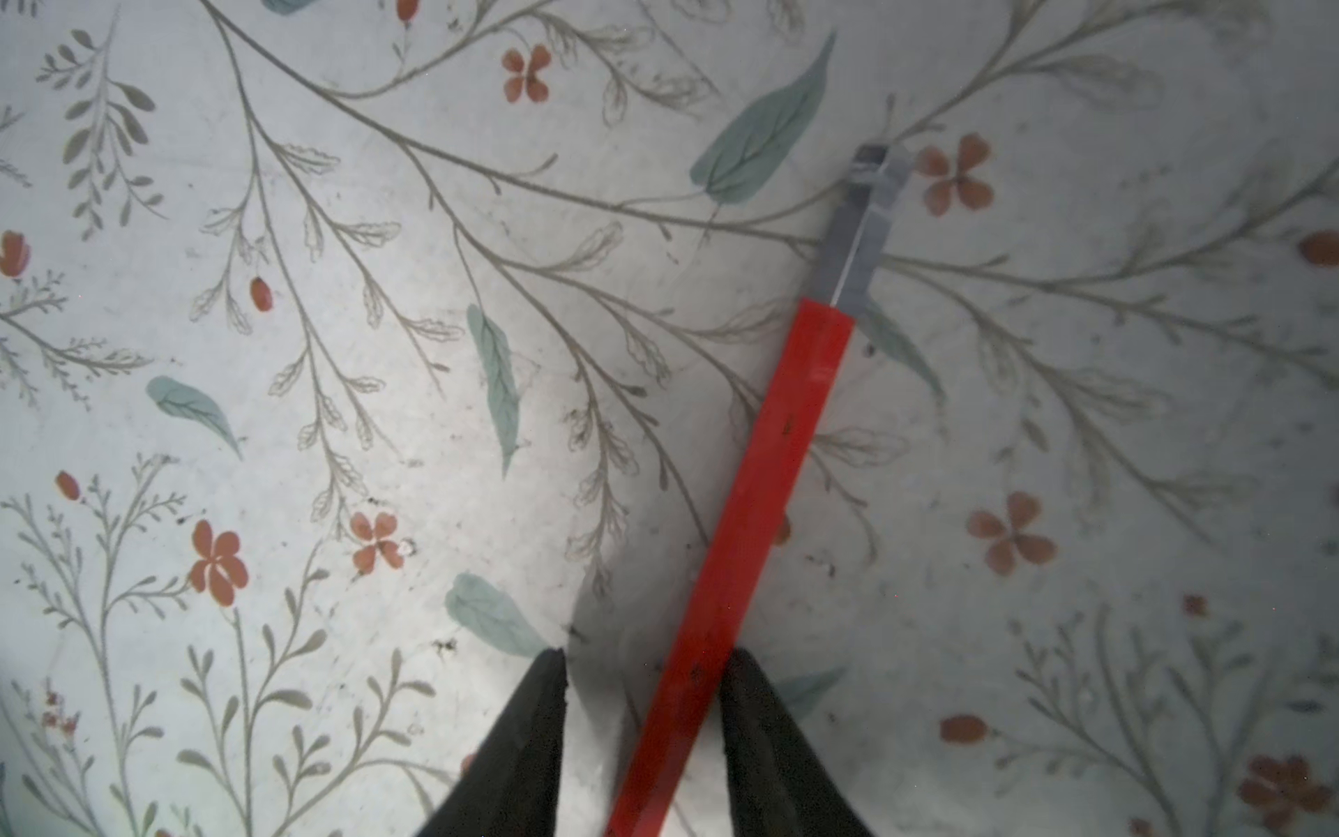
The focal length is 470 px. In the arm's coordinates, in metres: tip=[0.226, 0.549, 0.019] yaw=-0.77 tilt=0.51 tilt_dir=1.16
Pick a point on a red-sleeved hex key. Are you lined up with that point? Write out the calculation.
Red-sleeved hex key: pixel (768, 472)
Where the gripper would land: (645, 663)
Offset right in the image ≈ 0.025 m
Offset up in the image ≈ 0.039 m
Image right, in the arm's axes = (cos(yaw), sin(yaw)) = (cos(-0.77), sin(-0.77)) = (0.718, -0.696)
Image up, in the arm's axes = (-sin(yaw), cos(yaw)) = (0.696, 0.718)
Move = offset right × image right + offset up × image up = 0.025 × (0.718, -0.696) + 0.039 × (0.696, 0.718) = (0.045, 0.011) m
New position = tip + move = (0.226, 0.549) + (0.045, 0.011) = (0.271, 0.560) m
Length of the move = √(0.045² + 0.011²) = 0.046 m
Lined up (within 0.02 m)? 0.046 ≥ 0.02, so no
